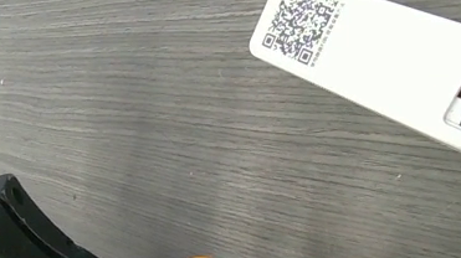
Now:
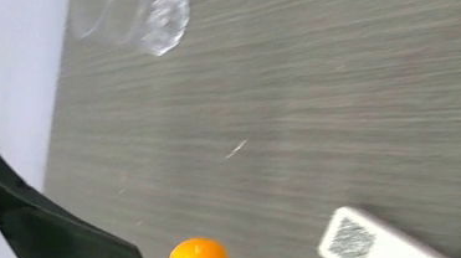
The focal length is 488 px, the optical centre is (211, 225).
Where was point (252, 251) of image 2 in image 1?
[150, 88]
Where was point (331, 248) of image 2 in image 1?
[268, 40]
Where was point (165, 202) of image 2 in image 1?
[33, 47]
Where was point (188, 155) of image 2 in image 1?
out of view
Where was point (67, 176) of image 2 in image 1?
out of view
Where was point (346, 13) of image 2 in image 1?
out of view
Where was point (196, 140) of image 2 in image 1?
out of view
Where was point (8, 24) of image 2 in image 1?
out of view
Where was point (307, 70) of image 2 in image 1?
out of view
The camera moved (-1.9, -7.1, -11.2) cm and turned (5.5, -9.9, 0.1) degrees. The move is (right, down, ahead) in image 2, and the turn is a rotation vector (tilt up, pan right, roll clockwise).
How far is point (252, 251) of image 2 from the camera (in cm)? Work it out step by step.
In image 1: (150, 88)
Lens distortion: small
Corrected for the turn = (150, 88) rotated by (-5.5, 9.9, -0.1) degrees = (235, 138)
Disparity in y = 138 - 251 = -113 px
Pixels from centre = 138 - 225 = -87 px
Depth = (focal length · move down - pixels from centre · move ahead) / disparity = (488 · (-7.1) - (-87) · (-11.2)) / (-113) = (-3464.8 - 974.4) / (-113) = -4439.2 / (-113) = 39.3 cm
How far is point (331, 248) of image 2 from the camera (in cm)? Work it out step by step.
In image 1: (268, 40)
Lens distortion: small
Corrected for the turn = (268, 40) rotated by (-5.5, 9.9, -0.1) degrees = (353, 86)
Disparity in y = 86 - 248 = -162 px
Pixels from centre = 86 - 225 = -139 px
Depth = (focal length · move down - pixels from centre · move ahead) / disparity = (488 · (-7.1) - (-139) · (-11.2)) / (-162) = (-3464.8 - 1556.8) / (-162) = -5021.6 / (-162) = 31.0 cm
